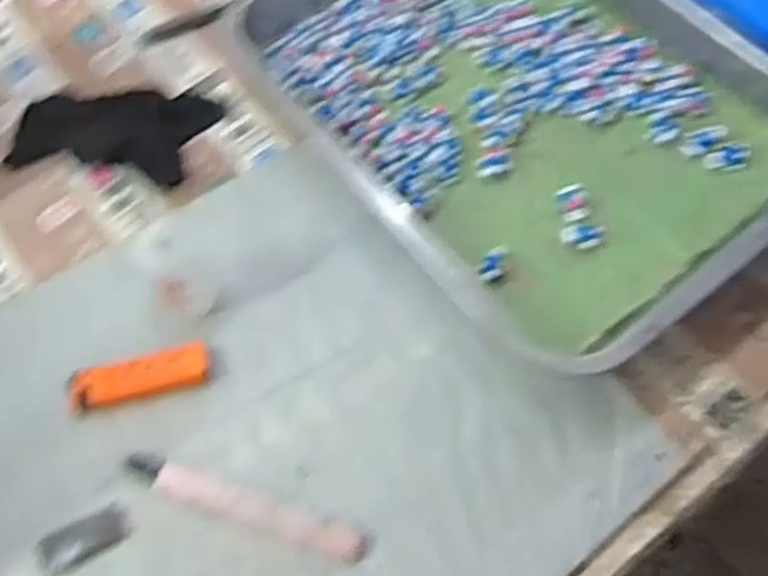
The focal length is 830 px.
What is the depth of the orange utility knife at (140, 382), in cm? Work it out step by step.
Edge pixels: (69, 395), (213, 360)
Real span across the line of sight ≈ 8.6 cm
Span in the image = √((213 − 69)² + (395 − 360)²) = 148 px
Depth = focal length × real span ÷ span in the image = 830 × 8.6 ÷ 148 = 48.2 cm
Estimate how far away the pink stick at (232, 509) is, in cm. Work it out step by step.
Edge pixels: (122, 465), (368, 551)
Real span across the line of sight ≈ 13.9 cm
Span in the image = √((368 − 122)² + (551 − 465)²) = 261 px
Depth = focal length × real span ÷ span in the image = 830 × 13.9 ÷ 261 = 44.2 cm
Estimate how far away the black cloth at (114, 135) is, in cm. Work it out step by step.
Edge pixels: (2, 165), (225, 109)
Real span across the line of sight ≈ 16.0 cm
Span in the image = √((225 − 2)² + (165 − 109)²) = 230 px
Depth = focal length × real span ÷ span in the image = 830 × 16.0 ÷ 230 = 57.7 cm
